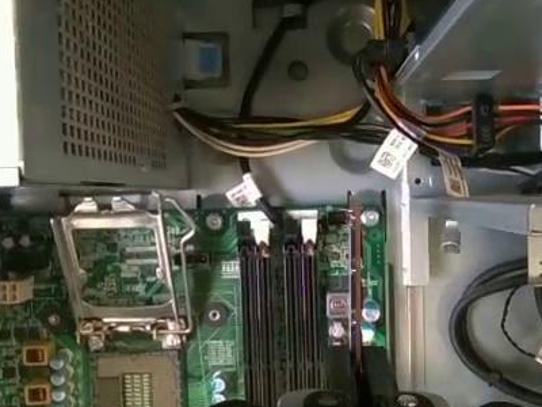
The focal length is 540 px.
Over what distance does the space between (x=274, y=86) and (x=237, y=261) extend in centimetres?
8.5

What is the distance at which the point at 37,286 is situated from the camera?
257 mm

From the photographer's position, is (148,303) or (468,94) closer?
(468,94)

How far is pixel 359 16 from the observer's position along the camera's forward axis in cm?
25.6

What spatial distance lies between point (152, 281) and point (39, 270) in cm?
5.1

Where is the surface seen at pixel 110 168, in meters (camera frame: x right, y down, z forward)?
(-0.046, -0.010, 0.161)

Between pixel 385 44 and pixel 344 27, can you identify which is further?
pixel 344 27

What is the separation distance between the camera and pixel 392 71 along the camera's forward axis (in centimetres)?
20.1

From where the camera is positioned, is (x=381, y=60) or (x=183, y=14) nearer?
(x=381, y=60)

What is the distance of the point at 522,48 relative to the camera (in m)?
0.149

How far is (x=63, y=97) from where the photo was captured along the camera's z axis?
0.131 meters

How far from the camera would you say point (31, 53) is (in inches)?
4.53

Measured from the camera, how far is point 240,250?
0.244 metres

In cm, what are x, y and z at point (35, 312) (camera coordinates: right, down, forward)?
(-10.9, 5.1, 25.8)

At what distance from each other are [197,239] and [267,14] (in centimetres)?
11.2

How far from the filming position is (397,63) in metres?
0.191

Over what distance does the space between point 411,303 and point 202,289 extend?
0.334 ft

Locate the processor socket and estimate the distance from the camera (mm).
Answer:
[130, 273], 255 mm

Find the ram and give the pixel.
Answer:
(355, 292)
